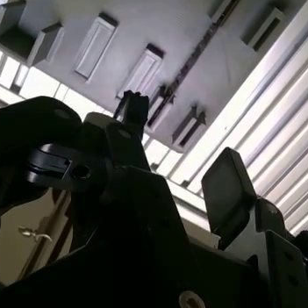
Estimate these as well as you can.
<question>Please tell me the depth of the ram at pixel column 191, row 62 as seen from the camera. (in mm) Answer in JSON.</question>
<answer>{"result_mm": 306}</answer>
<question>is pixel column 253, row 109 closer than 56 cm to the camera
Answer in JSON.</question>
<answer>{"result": true}</answer>
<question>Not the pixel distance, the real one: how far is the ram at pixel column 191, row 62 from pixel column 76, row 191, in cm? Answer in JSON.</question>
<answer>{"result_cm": 23.0}</answer>
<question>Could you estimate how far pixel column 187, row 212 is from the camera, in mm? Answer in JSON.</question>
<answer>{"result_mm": 393}</answer>
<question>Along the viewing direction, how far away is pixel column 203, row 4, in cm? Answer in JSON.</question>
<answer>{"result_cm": 28.2}</answer>
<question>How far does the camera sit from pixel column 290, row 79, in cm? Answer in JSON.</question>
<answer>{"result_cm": 31.4}</answer>
